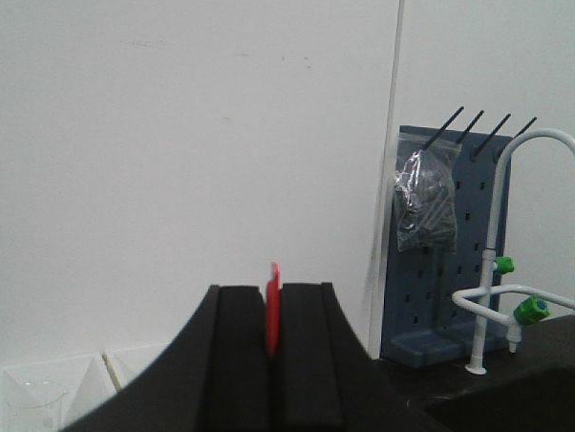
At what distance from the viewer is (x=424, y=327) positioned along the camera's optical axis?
1.215 metres

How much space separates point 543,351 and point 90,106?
1.243m

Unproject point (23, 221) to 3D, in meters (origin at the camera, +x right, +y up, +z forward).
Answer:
(-0.407, -0.008, 0.719)

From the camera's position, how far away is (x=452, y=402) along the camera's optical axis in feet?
3.261

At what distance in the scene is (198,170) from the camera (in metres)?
0.855

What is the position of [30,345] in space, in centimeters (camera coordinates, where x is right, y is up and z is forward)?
(-41.0, -20.6, 75.2)

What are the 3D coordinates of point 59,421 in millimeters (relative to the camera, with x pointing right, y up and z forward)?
(-352, -318, 735)

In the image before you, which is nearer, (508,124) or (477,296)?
(477,296)

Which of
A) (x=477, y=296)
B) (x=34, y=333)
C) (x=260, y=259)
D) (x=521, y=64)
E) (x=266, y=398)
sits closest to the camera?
(x=266, y=398)

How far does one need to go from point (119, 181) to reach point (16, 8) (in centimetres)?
29.5

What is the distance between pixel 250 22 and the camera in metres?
0.865

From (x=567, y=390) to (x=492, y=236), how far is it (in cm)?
43.1

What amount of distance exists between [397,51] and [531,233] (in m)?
0.726

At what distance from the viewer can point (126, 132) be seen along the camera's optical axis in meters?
0.779

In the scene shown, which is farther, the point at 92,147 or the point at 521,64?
the point at 521,64

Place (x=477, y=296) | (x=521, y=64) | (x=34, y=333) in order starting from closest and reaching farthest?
(x=34, y=333), (x=477, y=296), (x=521, y=64)

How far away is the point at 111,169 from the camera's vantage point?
0.775 m

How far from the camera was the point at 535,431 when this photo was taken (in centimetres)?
111.3

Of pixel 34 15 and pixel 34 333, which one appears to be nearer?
pixel 34 15

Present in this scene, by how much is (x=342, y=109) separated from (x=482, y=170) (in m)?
0.465

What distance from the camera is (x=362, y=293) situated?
3.684ft

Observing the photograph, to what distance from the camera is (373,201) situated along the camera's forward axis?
1094mm

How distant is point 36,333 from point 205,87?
1.632 ft
